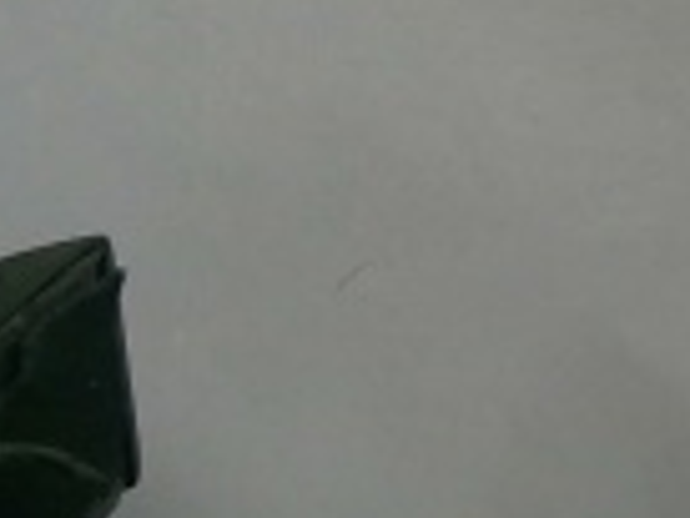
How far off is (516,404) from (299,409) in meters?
0.028

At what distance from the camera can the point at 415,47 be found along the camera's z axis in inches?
6.30

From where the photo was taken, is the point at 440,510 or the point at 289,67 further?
the point at 289,67

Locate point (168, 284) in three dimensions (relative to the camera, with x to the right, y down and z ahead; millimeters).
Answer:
(-23, 3, 157)

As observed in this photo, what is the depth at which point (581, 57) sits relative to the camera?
154mm

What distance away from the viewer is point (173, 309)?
0.510ft

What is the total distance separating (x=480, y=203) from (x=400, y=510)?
42 mm

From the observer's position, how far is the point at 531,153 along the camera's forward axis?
15.1 cm

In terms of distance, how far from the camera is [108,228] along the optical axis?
0.162 metres

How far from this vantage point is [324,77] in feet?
0.530

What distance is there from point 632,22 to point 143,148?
0.072 meters

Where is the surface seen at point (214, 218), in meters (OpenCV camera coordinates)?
(-0.017, -0.006, 0.158)

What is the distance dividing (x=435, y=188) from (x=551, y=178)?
0.016 metres

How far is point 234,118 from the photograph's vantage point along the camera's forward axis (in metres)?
0.163

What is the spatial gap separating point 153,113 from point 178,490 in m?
0.054

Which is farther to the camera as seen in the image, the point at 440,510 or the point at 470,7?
the point at 470,7

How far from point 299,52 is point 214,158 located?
0.020m

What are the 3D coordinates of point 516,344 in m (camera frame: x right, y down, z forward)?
(0.023, 0.011, 0.143)

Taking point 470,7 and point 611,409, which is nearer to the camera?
point 611,409

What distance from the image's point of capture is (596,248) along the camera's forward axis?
0.145 meters

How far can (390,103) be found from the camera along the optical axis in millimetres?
158
